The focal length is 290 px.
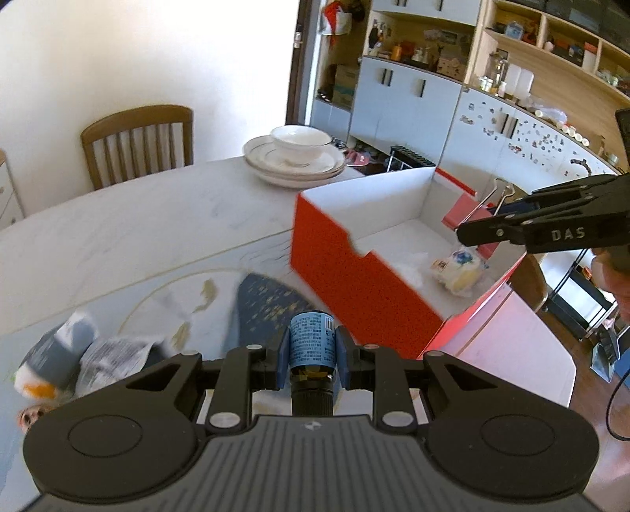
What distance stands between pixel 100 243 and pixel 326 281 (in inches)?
13.75

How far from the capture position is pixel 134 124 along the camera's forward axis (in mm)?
871

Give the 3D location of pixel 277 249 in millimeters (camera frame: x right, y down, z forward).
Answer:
(-50, -19, 413)

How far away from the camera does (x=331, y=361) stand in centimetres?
13.2

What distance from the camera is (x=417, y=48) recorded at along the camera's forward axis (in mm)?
1946

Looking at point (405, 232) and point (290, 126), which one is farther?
point (290, 126)

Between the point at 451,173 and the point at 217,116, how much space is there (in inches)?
63.88

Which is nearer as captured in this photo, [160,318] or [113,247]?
[160,318]

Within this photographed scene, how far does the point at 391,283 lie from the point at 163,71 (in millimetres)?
1156

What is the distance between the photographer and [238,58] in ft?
3.24

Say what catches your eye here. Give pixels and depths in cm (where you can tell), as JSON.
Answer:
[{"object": "clip", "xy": [467, 213], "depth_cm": 21.3}, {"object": "blue label", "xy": [312, 342], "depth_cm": 13.7}, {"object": "red box", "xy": [354, 276], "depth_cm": 28.6}, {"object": "printed packet", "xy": [114, 355], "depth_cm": 22.0}, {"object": "grey-and-white pouch", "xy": [55, 355]}]

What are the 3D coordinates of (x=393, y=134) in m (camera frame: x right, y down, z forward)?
(0.671, -1.066, 2.223)

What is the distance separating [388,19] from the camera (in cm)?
191.0

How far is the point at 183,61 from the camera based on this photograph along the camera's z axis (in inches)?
34.25

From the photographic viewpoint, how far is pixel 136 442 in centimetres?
4.5

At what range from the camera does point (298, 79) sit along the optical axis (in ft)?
9.12

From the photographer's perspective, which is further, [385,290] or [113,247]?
[113,247]

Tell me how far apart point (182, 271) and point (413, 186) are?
371mm
